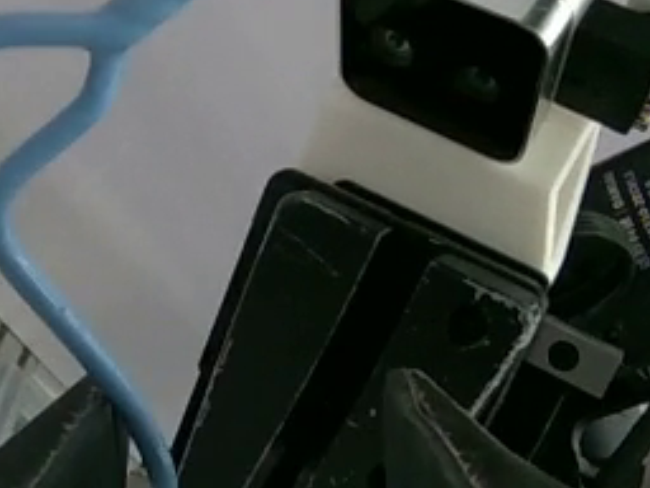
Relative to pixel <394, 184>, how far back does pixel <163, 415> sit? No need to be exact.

64 cm

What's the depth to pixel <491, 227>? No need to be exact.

20 cm

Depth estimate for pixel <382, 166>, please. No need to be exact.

21 cm

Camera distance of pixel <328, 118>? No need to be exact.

22 cm

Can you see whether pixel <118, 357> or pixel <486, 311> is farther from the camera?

Pixel <118, 357>

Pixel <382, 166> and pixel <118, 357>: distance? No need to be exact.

64 cm

